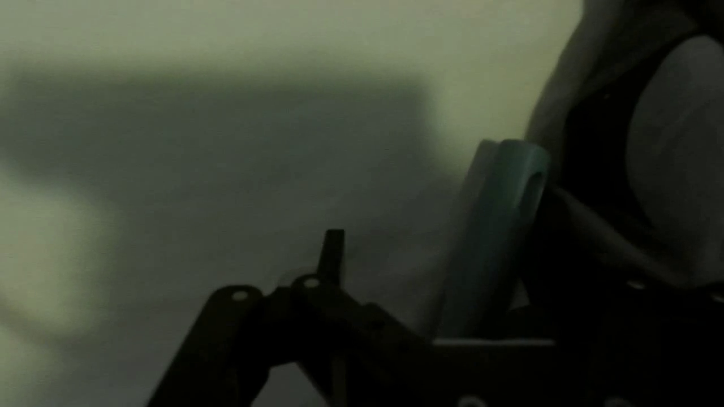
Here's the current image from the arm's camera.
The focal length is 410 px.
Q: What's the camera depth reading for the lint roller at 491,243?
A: about 6.6 inches
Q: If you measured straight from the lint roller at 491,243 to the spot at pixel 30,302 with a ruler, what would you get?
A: about 7.0 inches
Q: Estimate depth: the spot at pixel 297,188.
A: about 6.4 inches
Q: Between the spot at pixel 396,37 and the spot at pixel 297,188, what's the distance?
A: about 2.7 inches
